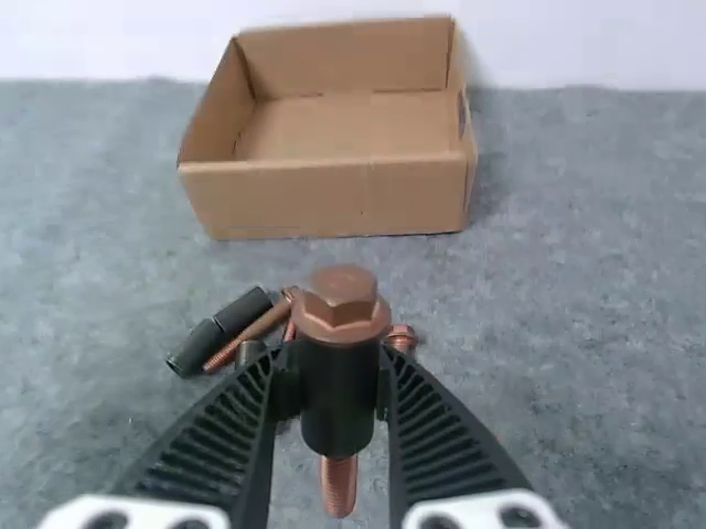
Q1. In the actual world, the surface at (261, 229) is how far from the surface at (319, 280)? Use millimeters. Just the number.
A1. 249

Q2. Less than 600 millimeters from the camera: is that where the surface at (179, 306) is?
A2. Yes

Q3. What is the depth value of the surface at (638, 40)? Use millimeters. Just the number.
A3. 417

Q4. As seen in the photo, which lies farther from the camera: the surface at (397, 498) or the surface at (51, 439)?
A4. surface at (51, 439)

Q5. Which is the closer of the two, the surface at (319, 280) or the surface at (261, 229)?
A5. surface at (319, 280)

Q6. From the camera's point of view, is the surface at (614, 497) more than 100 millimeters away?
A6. Yes

